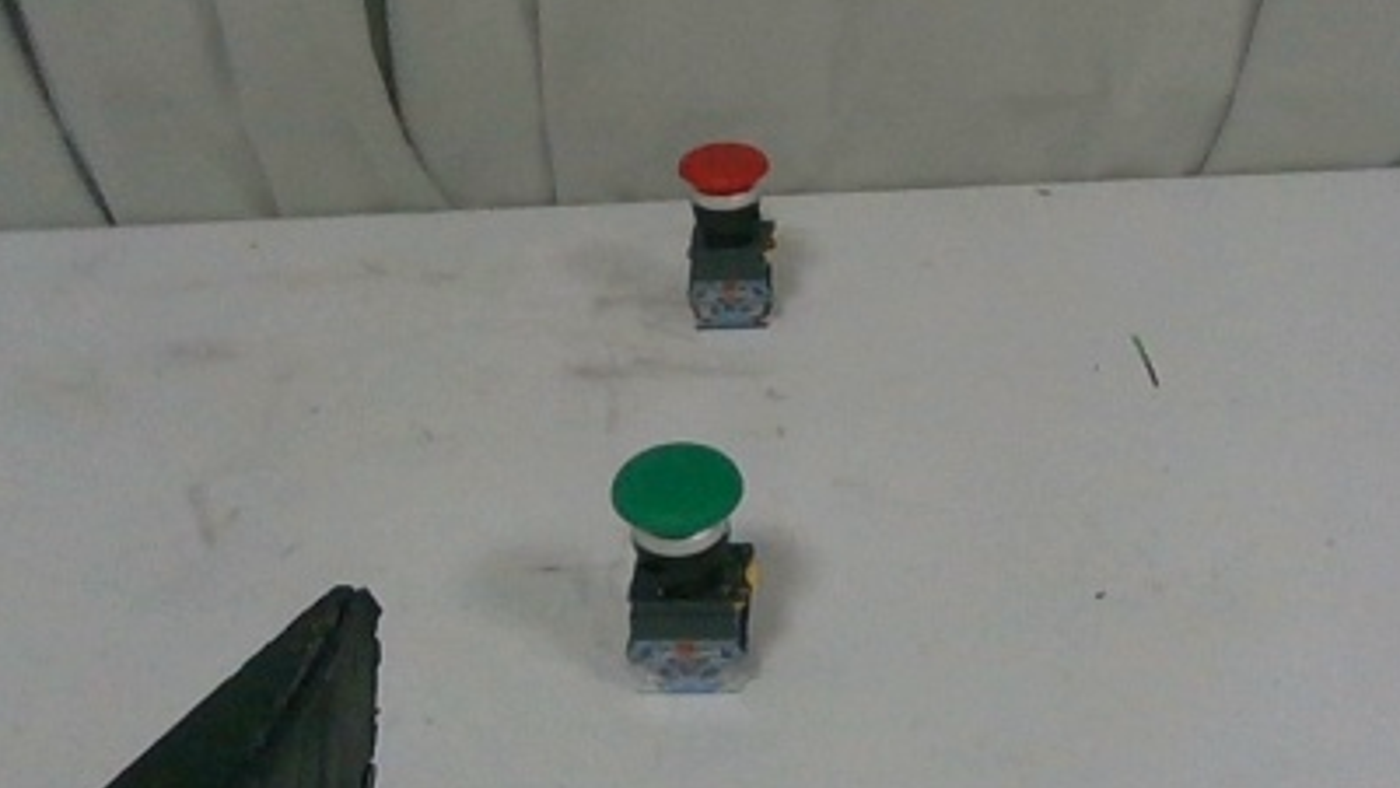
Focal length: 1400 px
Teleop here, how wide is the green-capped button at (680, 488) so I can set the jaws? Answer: 0.036 metres
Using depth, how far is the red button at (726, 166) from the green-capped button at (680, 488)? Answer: 0.214 metres
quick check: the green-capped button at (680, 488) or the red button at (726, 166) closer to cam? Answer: the green-capped button
